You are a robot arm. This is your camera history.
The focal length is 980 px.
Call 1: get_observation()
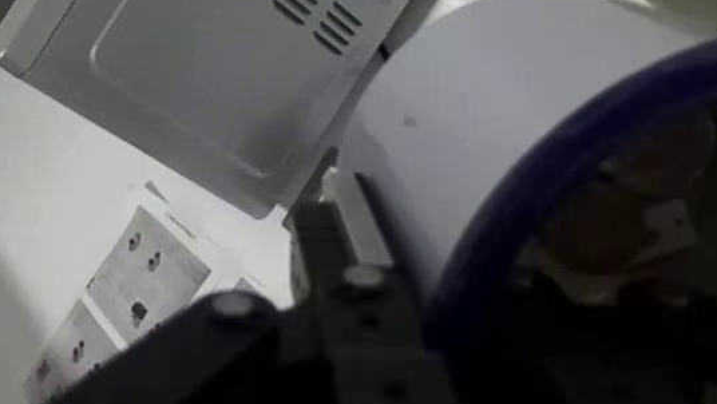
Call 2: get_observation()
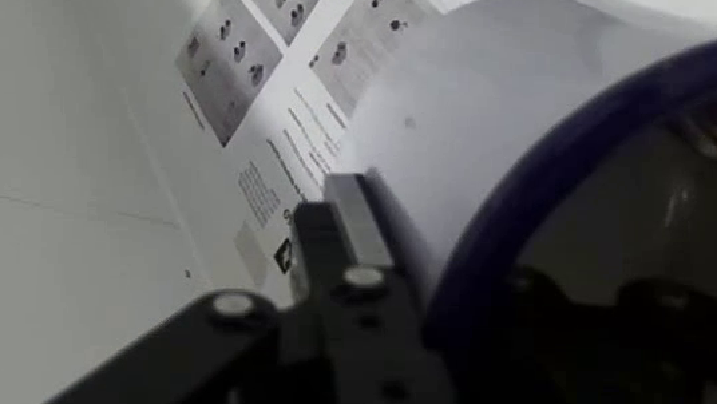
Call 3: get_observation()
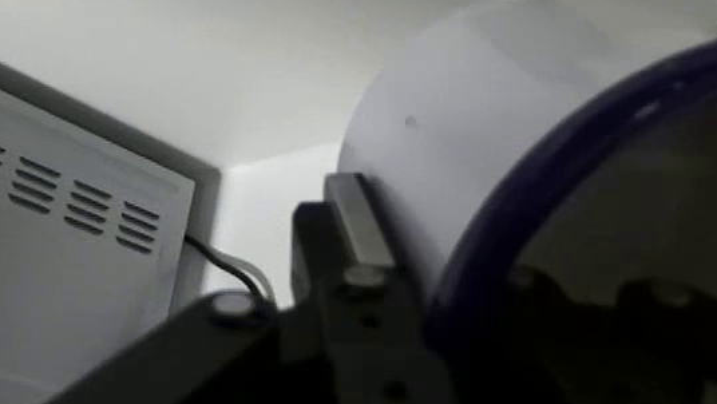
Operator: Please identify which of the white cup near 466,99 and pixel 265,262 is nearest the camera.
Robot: The white cup near 466,99.
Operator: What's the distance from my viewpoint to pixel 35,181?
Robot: 62.9 centimetres.
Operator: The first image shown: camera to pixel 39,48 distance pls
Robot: 59.3 centimetres.
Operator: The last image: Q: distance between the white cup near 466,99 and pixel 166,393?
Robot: 7.0 centimetres.
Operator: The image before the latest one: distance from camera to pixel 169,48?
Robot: 94.2 centimetres.
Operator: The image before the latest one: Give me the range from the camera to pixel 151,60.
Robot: 96.0 centimetres.
